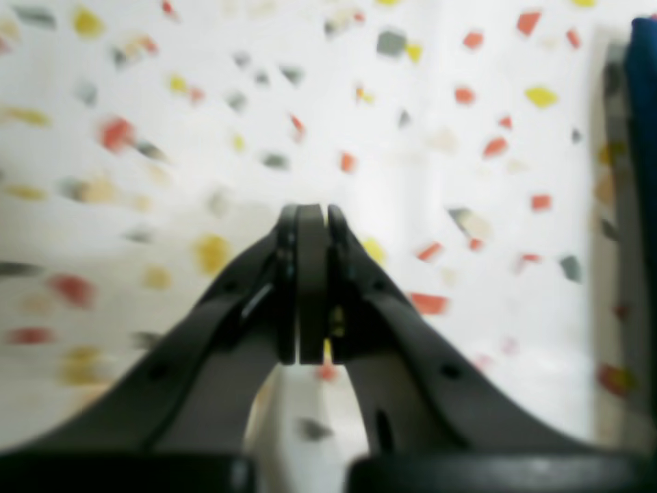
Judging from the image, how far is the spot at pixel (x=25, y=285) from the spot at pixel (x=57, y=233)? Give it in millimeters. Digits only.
21
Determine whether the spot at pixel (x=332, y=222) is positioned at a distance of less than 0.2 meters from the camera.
Yes
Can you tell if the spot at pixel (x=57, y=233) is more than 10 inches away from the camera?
No
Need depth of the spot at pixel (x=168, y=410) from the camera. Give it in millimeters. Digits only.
54
